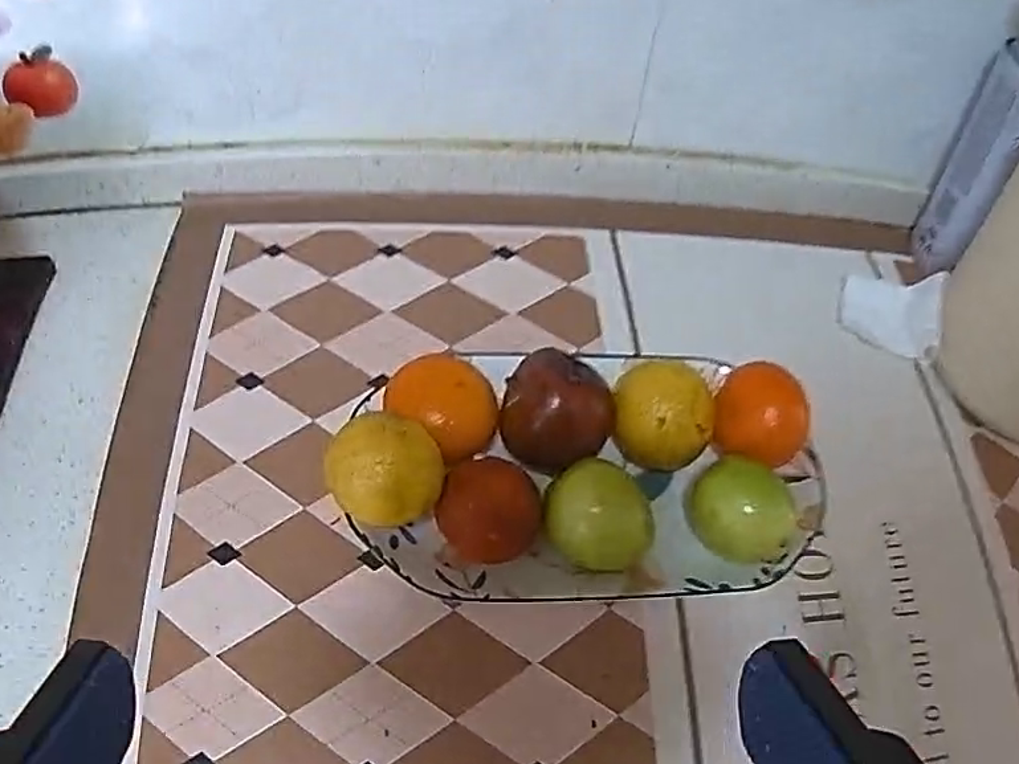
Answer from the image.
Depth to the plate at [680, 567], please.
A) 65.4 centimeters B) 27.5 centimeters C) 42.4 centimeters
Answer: C
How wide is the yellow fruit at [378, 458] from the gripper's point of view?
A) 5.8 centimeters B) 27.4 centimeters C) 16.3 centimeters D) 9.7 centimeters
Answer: A
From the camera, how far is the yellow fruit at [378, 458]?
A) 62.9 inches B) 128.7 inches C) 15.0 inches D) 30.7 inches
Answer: C
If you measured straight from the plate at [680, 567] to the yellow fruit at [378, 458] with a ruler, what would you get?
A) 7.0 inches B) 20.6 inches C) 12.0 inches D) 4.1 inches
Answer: A
